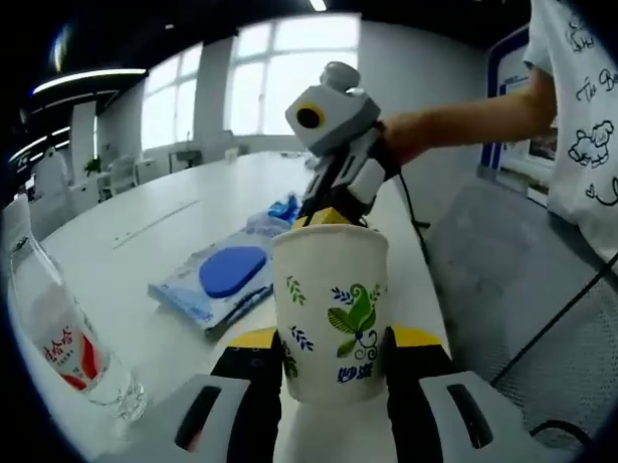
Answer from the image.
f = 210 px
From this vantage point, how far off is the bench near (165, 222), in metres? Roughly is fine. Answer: 0.41 metres
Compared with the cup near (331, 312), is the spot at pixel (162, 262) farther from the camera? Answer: yes
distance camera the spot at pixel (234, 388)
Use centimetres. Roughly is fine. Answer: 5 centimetres
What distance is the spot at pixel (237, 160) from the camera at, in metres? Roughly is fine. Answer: 1.36 metres
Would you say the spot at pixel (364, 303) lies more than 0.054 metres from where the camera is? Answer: yes
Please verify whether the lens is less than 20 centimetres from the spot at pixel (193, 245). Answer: no
